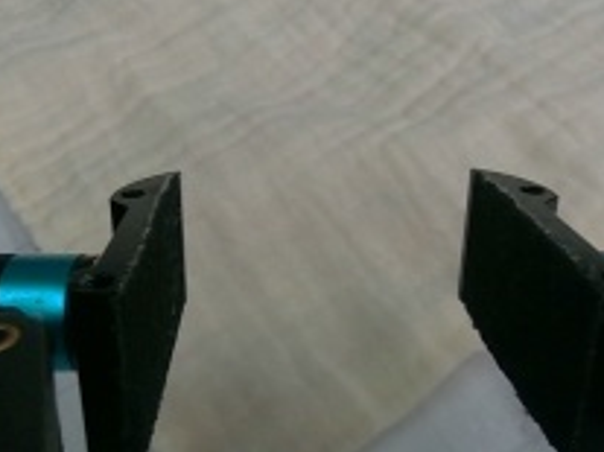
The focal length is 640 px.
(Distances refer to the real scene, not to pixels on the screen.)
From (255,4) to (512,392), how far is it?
133 millimetres

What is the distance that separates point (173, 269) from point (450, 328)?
6.7 centimetres

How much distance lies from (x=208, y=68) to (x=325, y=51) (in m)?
0.03

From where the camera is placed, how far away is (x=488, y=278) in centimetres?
9.6

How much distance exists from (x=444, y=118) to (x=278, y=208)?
51 mm

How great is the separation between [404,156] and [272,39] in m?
0.06

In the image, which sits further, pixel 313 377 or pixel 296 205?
pixel 296 205

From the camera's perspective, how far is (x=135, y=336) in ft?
0.24

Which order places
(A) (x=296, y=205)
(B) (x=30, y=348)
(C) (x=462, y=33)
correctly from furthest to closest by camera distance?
(C) (x=462, y=33) > (A) (x=296, y=205) > (B) (x=30, y=348)

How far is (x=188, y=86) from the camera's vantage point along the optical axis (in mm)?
176

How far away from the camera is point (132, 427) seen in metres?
0.07

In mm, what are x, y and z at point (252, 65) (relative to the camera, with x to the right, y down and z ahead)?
(-14, -46, 179)

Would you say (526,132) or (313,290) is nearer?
(313,290)

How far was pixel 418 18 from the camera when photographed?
0.615 ft

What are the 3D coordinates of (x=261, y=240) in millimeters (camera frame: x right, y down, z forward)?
(-10, 3, 148)

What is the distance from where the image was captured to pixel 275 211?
0.15 meters

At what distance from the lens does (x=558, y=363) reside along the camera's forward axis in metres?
0.08

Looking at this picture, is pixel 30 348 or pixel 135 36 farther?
pixel 135 36

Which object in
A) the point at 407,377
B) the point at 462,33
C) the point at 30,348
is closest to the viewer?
the point at 30,348

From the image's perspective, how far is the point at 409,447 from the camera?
0.406 ft

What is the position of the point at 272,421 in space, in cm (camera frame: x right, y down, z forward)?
(-0.6, 3.8, 12.7)

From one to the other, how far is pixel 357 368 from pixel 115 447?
7.0 cm

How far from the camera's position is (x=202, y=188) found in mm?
157
